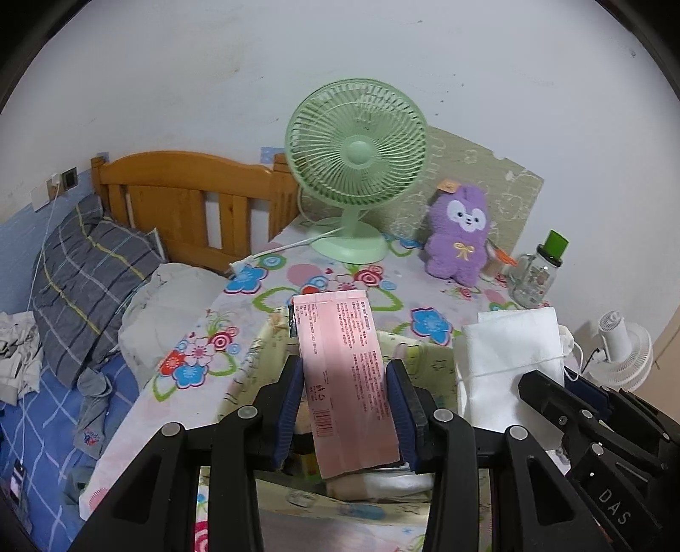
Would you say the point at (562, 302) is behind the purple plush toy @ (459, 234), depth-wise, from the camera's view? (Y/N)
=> Y
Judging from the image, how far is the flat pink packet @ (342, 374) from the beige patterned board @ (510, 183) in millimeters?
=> about 612 mm
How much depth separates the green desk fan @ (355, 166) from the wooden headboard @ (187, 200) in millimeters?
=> about 305 mm
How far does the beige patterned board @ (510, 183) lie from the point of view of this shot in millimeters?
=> about 478 mm
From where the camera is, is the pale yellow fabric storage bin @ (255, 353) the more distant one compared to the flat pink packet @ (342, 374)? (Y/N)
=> Y
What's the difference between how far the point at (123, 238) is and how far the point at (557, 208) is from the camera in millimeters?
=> about 143 mm
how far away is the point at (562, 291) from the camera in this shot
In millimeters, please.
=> about 590 mm
